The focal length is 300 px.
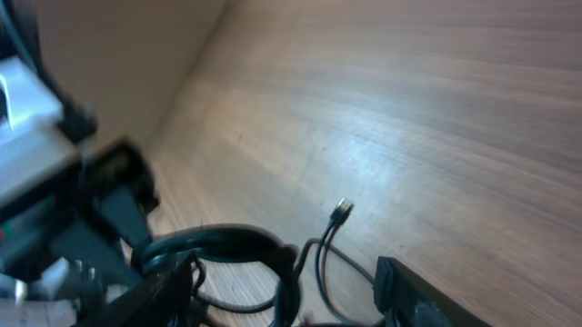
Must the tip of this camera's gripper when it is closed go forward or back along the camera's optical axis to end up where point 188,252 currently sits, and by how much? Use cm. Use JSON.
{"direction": "forward", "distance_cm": 6.5}

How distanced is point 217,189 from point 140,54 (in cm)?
52.0

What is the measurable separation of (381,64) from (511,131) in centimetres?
19.8

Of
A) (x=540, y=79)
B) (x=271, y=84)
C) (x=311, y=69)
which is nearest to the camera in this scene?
(x=540, y=79)

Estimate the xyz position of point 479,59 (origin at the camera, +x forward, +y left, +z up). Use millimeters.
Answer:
(336, -220, 119)

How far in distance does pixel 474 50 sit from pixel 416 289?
1.210 ft

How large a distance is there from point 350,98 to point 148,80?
2.239 ft

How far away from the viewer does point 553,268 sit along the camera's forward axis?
0.237 meters

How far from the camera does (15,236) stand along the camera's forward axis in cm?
15.4

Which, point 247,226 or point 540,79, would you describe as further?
point 247,226

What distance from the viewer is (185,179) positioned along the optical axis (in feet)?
2.283

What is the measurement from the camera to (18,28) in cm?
16.8

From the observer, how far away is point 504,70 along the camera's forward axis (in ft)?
1.029

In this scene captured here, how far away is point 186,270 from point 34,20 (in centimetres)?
19.9

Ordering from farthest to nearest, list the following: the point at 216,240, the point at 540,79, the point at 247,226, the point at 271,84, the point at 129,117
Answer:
the point at 129,117 > the point at 271,84 > the point at 247,226 > the point at 540,79 > the point at 216,240

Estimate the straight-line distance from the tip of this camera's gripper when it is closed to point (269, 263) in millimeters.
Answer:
74

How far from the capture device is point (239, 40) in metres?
0.765

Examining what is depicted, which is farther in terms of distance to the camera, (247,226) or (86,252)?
(247,226)

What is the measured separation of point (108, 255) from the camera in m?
0.166

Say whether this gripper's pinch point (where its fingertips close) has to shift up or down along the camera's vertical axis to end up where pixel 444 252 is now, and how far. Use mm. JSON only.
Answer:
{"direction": "down", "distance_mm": 54}

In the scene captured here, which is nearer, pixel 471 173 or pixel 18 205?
pixel 18 205

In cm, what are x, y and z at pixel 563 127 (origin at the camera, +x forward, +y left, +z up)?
(26.4, -24.9, 3.2)

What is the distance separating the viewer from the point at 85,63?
0.771 meters

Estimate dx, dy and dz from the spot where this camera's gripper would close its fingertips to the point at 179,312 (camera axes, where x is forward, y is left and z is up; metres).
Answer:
(-0.011, 0.031, -0.008)

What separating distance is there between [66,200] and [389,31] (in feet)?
1.464

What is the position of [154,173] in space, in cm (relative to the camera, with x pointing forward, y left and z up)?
(83.3, 37.9, -2.9)

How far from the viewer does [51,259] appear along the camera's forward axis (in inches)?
6.93
